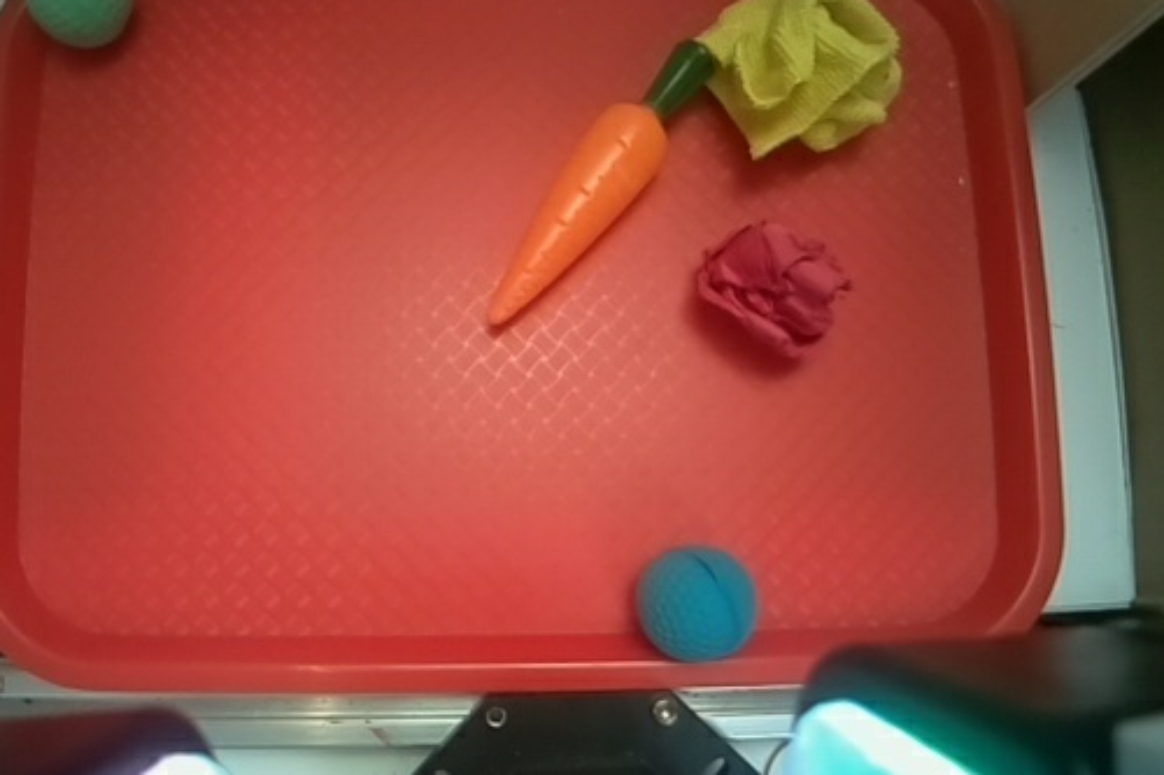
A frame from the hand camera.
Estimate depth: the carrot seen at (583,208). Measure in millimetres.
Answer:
approximately 278 millimetres
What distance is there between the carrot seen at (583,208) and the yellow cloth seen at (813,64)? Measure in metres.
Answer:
approximately 0.094 metres
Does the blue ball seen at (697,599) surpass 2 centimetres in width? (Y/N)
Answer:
Y
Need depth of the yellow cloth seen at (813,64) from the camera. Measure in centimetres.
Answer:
approximately 26.1 centimetres
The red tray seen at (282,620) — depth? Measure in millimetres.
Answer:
approximately 285 millimetres
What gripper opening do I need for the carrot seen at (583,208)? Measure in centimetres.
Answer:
approximately 2.7 centimetres
